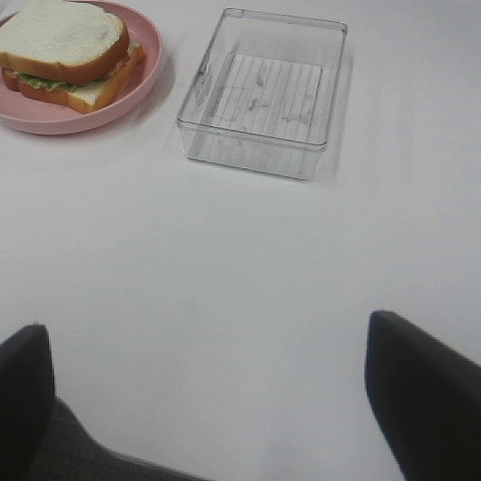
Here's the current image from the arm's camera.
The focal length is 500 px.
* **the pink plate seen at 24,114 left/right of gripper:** left
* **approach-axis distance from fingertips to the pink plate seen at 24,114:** 41.3 cm
